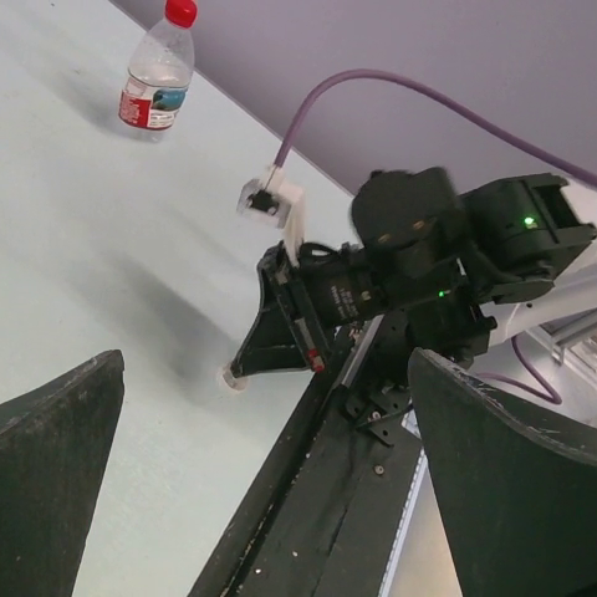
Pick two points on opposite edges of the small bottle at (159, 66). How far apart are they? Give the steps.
Physical size ≈ 6.9 cm
Opposite edges: (132, 57), (191, 77)
Size in pixels = √((191 - 132)² + (77 - 57)²) = 62 px
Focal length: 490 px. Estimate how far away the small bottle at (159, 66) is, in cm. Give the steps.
Depth = focal length · physical size / size in pixels = 490 · 6.9 / 62 = 54.5 cm
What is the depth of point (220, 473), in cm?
43.5
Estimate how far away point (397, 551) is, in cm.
46.9
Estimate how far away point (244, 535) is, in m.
0.417
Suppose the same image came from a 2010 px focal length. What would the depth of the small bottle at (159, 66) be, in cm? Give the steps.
Depth = focal length · physical size / size in pixels = 2010 · 6.9 / 62 = 223.7 cm
